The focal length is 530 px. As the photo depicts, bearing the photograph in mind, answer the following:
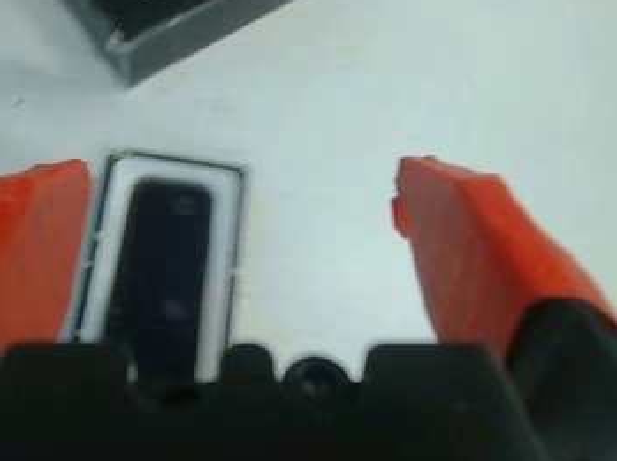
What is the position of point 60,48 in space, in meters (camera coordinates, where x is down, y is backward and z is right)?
(-0.071, -0.194, -0.096)

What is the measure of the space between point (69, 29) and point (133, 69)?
0.036m

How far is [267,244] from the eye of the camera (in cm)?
19.7

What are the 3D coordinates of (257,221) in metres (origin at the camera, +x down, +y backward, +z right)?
(-0.003, -0.199, -0.020)

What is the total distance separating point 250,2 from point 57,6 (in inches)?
3.05

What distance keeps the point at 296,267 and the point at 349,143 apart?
0.058m

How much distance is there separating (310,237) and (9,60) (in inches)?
5.23

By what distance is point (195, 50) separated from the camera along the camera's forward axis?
209 millimetres

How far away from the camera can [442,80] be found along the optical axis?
24.4 centimetres

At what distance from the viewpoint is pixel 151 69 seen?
0.197 metres

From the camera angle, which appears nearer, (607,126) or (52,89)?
(52,89)

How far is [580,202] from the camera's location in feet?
0.810

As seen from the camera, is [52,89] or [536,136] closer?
[52,89]

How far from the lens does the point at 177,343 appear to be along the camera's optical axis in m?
0.158

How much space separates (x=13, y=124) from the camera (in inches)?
7.09

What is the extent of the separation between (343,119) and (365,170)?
2.4 centimetres

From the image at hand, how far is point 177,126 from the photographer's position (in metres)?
0.200

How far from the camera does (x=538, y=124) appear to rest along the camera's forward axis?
0.830ft

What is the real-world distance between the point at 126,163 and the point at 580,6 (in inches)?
9.68

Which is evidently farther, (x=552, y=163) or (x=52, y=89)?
(x=552, y=163)

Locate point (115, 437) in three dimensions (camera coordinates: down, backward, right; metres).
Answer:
(0.020, -0.050, -0.019)
